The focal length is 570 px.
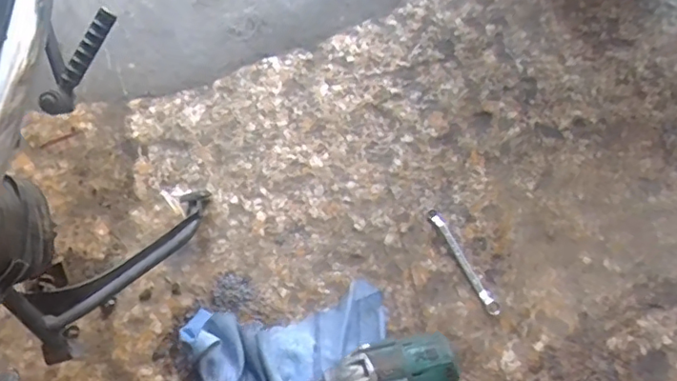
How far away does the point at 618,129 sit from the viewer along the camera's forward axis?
0.747m

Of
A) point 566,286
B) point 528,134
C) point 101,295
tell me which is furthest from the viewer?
point 528,134

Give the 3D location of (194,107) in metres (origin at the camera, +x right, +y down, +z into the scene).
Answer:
(-0.183, -0.106, 0.732)

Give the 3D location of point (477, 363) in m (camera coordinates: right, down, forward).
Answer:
(0.147, 0.184, 0.610)

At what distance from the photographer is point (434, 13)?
0.811m

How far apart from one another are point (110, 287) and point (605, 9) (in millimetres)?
765

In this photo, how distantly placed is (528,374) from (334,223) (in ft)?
0.875

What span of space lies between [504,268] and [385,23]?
1.235 feet

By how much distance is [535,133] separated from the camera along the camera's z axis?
73.2 cm

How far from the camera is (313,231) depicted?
2.192 feet

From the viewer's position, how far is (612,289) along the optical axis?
25.41 inches

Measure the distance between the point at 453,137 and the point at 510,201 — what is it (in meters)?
0.108

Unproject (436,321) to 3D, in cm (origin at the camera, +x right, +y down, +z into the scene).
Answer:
(10.7, 14.4, 63.0)

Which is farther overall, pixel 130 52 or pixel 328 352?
pixel 130 52

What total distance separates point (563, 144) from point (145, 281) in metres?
0.530

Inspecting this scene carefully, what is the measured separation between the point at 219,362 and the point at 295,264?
140 mm

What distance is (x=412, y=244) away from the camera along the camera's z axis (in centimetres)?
66.4

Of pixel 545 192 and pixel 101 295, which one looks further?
pixel 545 192

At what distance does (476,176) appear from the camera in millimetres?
703

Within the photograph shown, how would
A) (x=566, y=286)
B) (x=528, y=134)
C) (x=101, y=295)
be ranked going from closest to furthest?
(x=101, y=295) < (x=566, y=286) < (x=528, y=134)

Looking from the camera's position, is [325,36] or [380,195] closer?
[380,195]

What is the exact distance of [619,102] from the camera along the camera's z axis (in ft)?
2.476

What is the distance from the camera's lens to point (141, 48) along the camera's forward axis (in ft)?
2.507
